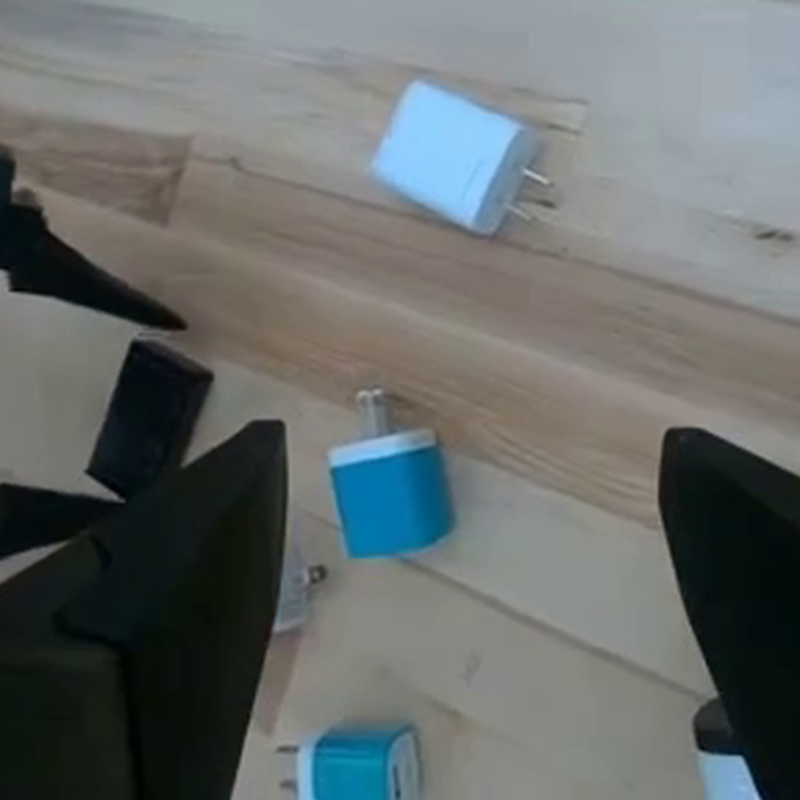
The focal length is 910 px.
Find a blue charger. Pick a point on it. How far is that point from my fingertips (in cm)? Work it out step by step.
Where the fingertips would meet: at (480, 462), depth: about 10.9 cm
Blue charger: at (387, 473), depth: about 30.5 cm
Forward = object depth - fingertip depth = 30.5 - 10.9 = 19.6 cm
Right of the fingertips: about -1.2 cm
Down from the fingertips: about 3.7 cm
Straight-line distance = sqrt(forward^2 + right^2 + down^2) = sqrt(19.6^2 + (-1.2)^2 + 3.7^2) = 20.0 cm
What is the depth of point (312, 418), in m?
0.355
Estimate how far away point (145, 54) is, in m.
0.402
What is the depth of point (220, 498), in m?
0.082
